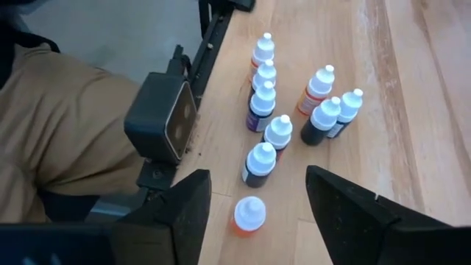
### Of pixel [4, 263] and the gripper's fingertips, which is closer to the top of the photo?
the gripper's fingertips

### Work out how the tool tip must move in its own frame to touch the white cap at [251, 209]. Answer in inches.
left by 0.1, down by 0.9, forward by 0.2

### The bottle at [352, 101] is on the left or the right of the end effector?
right

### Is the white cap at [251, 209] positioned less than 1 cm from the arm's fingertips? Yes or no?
no

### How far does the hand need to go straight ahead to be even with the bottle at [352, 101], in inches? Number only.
2.7

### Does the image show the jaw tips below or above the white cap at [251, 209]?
above

